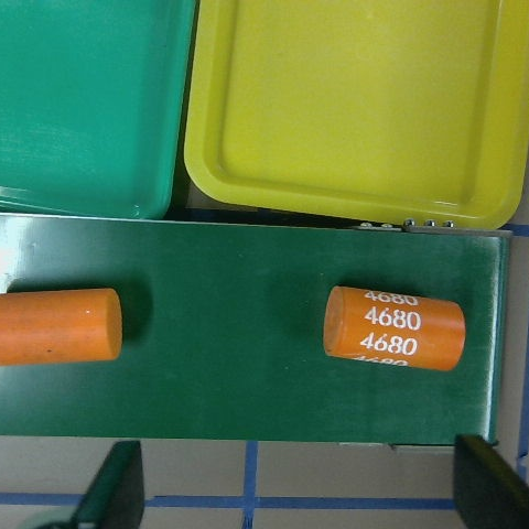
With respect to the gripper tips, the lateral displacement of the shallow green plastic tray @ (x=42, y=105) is 17.9 centimetres left.
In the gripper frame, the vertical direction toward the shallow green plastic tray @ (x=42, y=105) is up.
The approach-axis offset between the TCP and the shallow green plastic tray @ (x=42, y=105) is 25.4 centimetres.
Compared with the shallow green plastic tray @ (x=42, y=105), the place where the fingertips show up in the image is lower.
